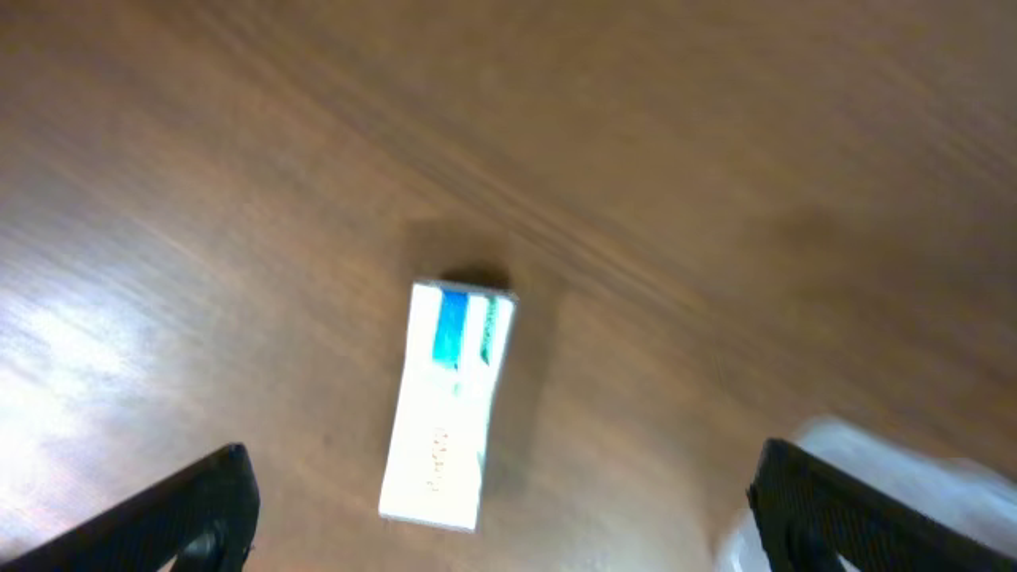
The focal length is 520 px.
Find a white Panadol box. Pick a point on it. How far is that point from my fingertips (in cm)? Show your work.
Where the fingertips would meet: pixel (505, 470), depth ≈ 9.5 cm
White Panadol box: pixel (461, 315), depth ≈ 24.5 cm
Ahead = object depth - fingertip depth = 24.5 - 9.5 = 15.0 cm
Right of the fingertips ≈ -2.2 cm
Down from the fingertips ≈ -2.1 cm
Total distance = sqrt(ahead^2 + right^2 + down^2) = sqrt(15.0^2 + (-2.2)^2 + (-2.1)^2) = 15.3 cm
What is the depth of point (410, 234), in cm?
27.7
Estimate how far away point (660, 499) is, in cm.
29.1
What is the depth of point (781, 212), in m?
0.277
